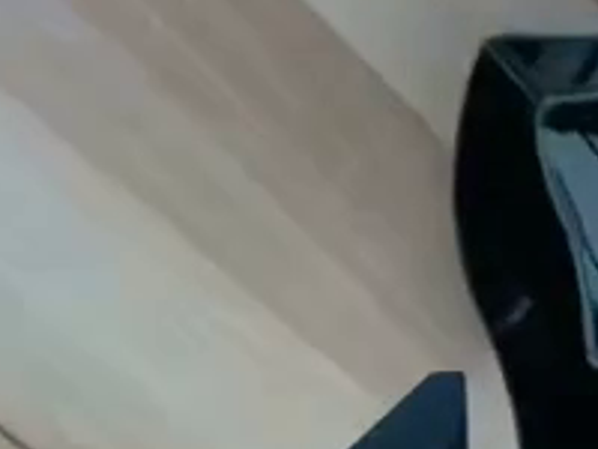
[request] Of the two, the surface at <402, 414> and the surface at <121, 339>, which one is farther back?
[reply] The surface at <121, 339> is the farther one.
[request] Judge whether the surface at <130, 225> lies more than 10 centimeters away from the camera. True or false?
[reply] true
[request] Could you tell me how far apart the surface at <121, 339> and the surface at <130, 225> really are in centimetres?
[reply] The distance is about 2.2 centimeters.
[request] Any idea how far the surface at <402, 414> is from the surface at <488, 282> in centimetres?
[reply] Looks like 7.3 centimeters.
[request] The surface at <339, 52> — depth in centimetres?
[reply] Its depth is about 16.0 centimeters.
[request] The surface at <405, 196> from the surface at <339, 52>, distance in centimetres?
[reply] I'd say 2.7 centimeters.
[request] Report the depth value at the surface at <470, 333>. Use centimetres.
[reply] Roughly 17.6 centimeters.
[request] how far away is the surface at <488, 282> from the camera in this shot
Use centimetres.
[reply] About 16.1 centimeters.
